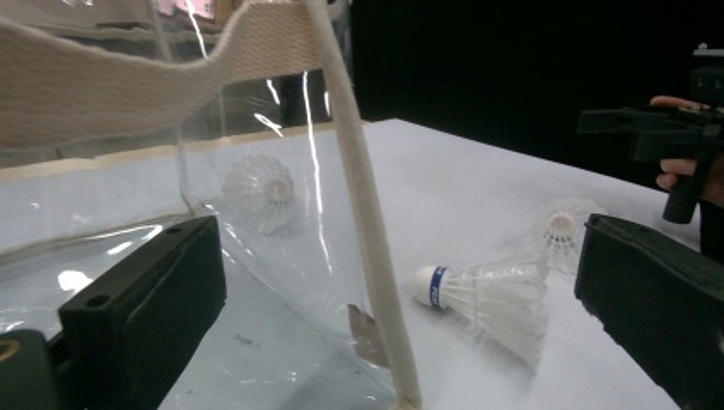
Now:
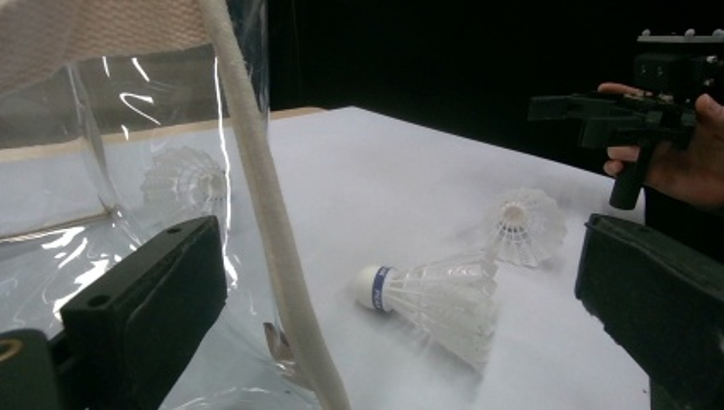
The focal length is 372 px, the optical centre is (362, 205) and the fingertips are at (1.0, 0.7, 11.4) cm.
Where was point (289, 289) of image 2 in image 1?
[378, 273]
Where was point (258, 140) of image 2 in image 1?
[360, 147]
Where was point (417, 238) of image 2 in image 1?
[466, 244]
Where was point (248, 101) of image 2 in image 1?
[353, 116]
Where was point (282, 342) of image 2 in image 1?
[367, 321]
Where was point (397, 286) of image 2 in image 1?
[454, 284]
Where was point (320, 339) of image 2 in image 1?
[400, 318]
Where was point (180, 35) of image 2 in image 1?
[296, 62]
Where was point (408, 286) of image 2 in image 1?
[465, 284]
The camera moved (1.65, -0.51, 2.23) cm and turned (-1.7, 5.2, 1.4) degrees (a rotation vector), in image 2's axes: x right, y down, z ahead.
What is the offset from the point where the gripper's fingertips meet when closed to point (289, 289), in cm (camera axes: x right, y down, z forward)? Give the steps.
In image 1: (378, 273)
Lens distortion: small
Without the rotation = (378, 273) rotated by (1.7, -5.2, -1.4) degrees = (346, 262)
Shift in x = 346 - 289 = 57 px
Pixels from centre = 346 - 362 = -16 px
Depth = (focal length · move right - pixels from centre · move ahead) / shift = (372 · 1.65 - (-16) · 2.23) / 57 = (613.8 - (-35.68)) / 57 = 649.48 / 57 = 11.4 cm
Right of the camera = (x - centre x) · depth / focal length = (289 - 362) · 11.4 / 372 = -2.2 cm
Down from the camera = (y - centre y) · depth / focal length = (289 - 205) · 11.4 / 372 = 2.6 cm
From the fingertips = (right, down, depth) - fingertips = (-2.2, 2.6, 11.4) - (1.0, 0.7, 11.4) = (-3.2, 1.9, 0.0) cm
Between the fingers? maybe
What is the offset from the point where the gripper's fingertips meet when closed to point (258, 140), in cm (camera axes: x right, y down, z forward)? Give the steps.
In image 1: (360, 147)
Lens distortion: small
Without the rotation = (360, 147) rotated by (1.7, -5.2, -1.4) degrees = (324, 136)
Shift in x = 324 - 258 = 66 px
Pixels from centre = 324 - 362 = -38 px
Depth = (focal length · move right - pixels from centre · move ahead) / shift = (372 · 1.65 - (-38) · 2.23) / 66 = (613.8 - (-84.74)) / 66 = 698.54 / 66 = 10.6 cm
Right of the camera = (x - centre x) · depth / focal length = (258 - 362) · 10.6 / 372 = -3.0 cm
Down from the camera = (y - centre y) · depth / focal length = (140 - 205) · 10.6 / 372 = -1.9 cm
From the fingertips = (right, down, depth) - fingertips = (-3.0, -1.9, 10.6) - (1.0, 0.7, 11.4) = (-4.0, -2.6, -0.8) cm
Between the fingers? no
